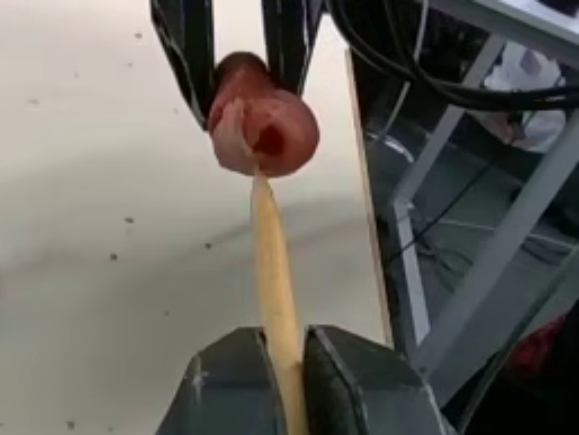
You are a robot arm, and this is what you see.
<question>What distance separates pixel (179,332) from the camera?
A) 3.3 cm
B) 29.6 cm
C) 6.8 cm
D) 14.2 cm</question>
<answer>B</answer>
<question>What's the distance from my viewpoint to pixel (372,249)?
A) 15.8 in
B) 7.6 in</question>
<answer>A</answer>
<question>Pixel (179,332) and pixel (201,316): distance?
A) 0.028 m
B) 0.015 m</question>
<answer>B</answer>
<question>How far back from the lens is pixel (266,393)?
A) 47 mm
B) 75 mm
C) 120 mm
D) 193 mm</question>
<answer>B</answer>
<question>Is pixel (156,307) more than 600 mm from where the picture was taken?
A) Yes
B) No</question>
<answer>B</answer>
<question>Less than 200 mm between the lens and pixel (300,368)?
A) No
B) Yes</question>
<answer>B</answer>
